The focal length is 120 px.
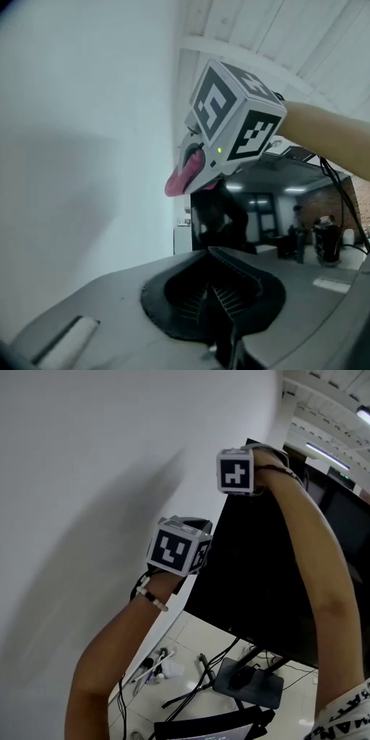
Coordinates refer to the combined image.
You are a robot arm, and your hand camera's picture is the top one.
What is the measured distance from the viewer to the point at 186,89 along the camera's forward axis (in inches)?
45.86

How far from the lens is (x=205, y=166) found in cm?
17.4

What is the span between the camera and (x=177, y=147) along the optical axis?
2198mm

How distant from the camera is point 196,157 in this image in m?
0.190

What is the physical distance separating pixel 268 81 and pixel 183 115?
1171mm

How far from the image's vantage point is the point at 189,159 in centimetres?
19.9

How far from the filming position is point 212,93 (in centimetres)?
9.0

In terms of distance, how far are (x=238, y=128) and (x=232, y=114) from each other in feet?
0.040

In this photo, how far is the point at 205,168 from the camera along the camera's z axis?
0.176 meters

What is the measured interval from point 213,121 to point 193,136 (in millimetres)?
88

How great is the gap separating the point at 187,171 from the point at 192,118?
86mm

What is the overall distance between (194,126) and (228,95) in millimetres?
72

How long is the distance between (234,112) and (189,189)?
149 millimetres

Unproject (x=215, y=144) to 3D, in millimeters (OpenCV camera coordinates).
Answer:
(28, -39, 107)

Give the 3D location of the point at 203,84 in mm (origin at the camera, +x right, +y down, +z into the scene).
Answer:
(15, -101, 97)

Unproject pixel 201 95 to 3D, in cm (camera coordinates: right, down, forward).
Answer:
(1.4, -9.5, 10.6)

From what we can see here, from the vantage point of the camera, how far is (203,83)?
0.097 meters

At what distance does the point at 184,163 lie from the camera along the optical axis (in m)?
0.213
